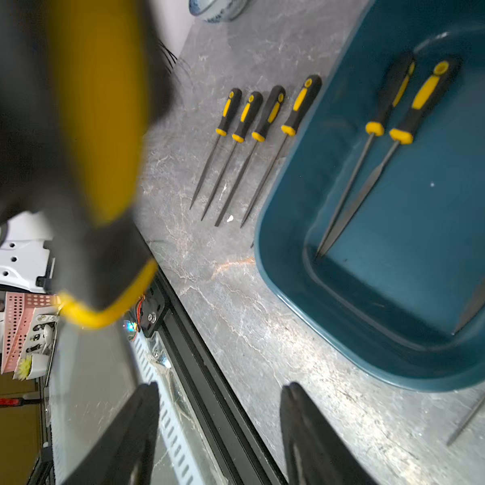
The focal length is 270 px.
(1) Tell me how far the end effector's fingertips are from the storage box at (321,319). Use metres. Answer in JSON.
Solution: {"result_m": 0.116}
